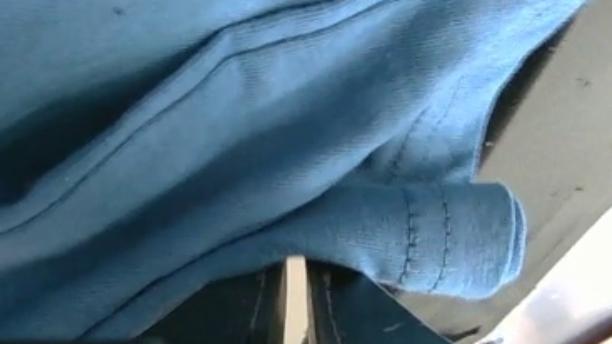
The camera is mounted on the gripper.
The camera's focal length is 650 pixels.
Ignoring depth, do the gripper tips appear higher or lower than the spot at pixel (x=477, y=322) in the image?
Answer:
Higher.
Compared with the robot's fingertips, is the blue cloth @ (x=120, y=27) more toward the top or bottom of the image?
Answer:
Top.
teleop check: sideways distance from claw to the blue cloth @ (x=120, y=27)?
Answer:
Left 24 mm.
